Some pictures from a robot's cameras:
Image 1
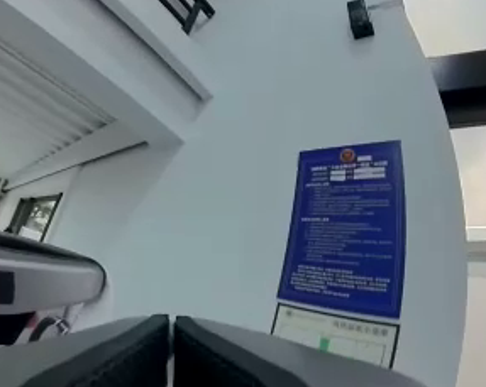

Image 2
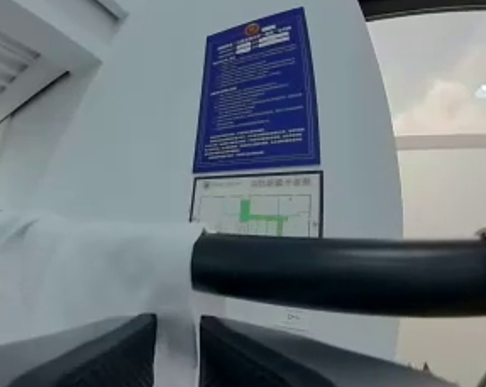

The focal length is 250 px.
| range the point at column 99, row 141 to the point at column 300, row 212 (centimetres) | 76.3 |
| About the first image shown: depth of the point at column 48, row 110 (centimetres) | 155.7 |
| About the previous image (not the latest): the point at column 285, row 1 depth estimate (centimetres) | 132.7 |
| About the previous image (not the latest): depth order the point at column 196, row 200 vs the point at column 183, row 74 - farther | point at column 183, row 74 |
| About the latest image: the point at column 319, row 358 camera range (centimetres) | 7.1 |
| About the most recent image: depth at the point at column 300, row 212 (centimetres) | 50.9 |
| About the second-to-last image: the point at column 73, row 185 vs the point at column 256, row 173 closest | point at column 256, row 173 |
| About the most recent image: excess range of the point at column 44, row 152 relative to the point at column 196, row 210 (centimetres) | 44.6 |
